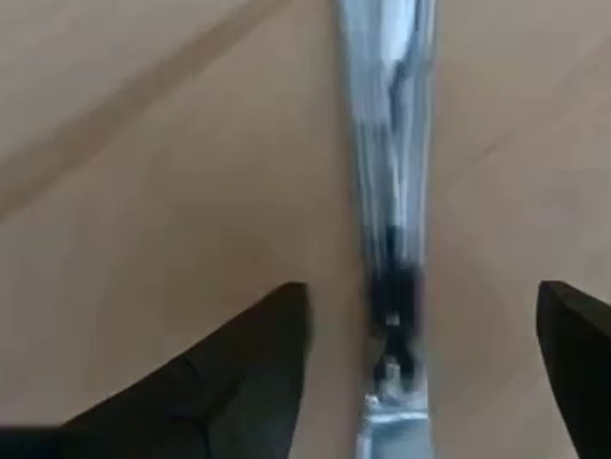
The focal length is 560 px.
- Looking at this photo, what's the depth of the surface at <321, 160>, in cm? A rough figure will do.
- 10 cm
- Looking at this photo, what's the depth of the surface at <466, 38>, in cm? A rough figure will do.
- 11 cm
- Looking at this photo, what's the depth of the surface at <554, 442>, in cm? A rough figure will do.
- 11 cm
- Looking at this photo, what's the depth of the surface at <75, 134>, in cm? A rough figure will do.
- 10 cm
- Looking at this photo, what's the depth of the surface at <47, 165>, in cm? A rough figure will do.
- 10 cm
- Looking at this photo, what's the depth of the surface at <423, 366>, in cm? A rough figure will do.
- 11 cm
